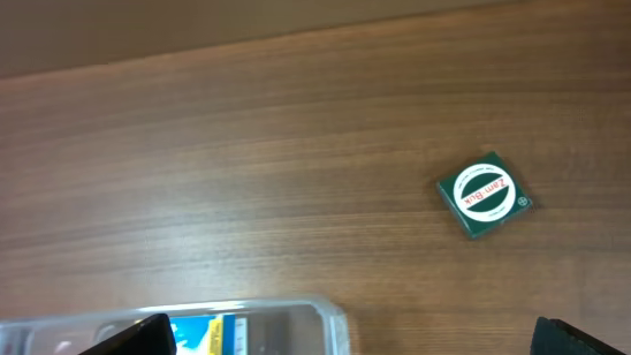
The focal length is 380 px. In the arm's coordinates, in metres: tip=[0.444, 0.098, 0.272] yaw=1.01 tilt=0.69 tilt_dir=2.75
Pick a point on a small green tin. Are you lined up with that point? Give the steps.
Small green tin: at (487, 195)
Spot straight below the gripper: (402, 304)
Gap right in the image ≈ 0.084 m
Gap up in the image ≈ 0.101 m
Image right, in the arm's axes = (cos(yaw), sin(yaw)) = (cos(1.01), sin(1.01)) = (0.532, 0.847)
Image up, in the arm's axes = (-sin(yaw), cos(yaw)) = (-0.847, 0.532)
Move = gap right · image right + gap up · image up = 0.084 · (0.532, 0.847) + 0.101 · (-0.847, 0.532) = (-0.041, 0.125) m
New position = tip + move = (0.444, 0.098) + (-0.041, 0.125) = (0.403, 0.223) m
Distance to move = √((-0.041)² + 0.125²) = 0.132 m
Lined up (within 0.02 m)? 0.132 ≥ 0.02, so no
